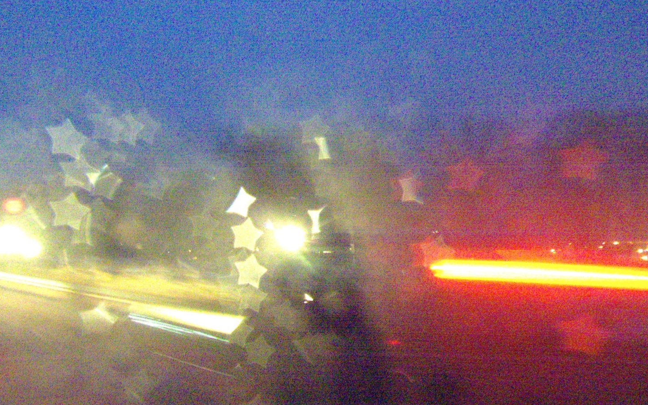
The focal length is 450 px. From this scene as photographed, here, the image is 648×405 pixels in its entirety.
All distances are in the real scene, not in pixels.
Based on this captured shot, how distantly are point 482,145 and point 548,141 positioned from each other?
10.8m

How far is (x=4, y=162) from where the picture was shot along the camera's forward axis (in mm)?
16966

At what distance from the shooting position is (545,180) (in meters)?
52.2

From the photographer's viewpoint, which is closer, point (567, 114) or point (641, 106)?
point (641, 106)

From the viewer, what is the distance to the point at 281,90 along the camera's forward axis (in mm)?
1843

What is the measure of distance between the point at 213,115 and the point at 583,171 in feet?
171

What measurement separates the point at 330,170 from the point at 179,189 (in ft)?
90.2

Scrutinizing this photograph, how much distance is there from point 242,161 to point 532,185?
3659 centimetres

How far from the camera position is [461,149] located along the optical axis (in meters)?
53.1

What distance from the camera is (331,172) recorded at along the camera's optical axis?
2429 inches

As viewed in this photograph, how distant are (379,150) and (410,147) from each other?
4262 mm

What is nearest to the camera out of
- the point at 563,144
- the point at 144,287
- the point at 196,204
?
the point at 144,287

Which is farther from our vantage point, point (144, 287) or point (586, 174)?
point (586, 174)

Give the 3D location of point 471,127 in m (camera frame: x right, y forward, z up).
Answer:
(16.77, 54.06, 8.31)

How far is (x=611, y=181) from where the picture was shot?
45.9 m

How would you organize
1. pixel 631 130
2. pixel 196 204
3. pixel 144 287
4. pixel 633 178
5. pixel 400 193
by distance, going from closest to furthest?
pixel 144 287, pixel 633 178, pixel 631 130, pixel 400 193, pixel 196 204

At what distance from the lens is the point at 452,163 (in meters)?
54.5

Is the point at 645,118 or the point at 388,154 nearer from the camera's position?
the point at 645,118

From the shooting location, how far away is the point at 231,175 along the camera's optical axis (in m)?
59.2

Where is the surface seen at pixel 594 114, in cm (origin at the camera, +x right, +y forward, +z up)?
(2679, 4818, 848)

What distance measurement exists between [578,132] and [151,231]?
6263cm

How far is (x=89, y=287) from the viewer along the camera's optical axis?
1042cm

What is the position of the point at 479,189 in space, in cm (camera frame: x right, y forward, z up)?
(1839, 5582, 143)
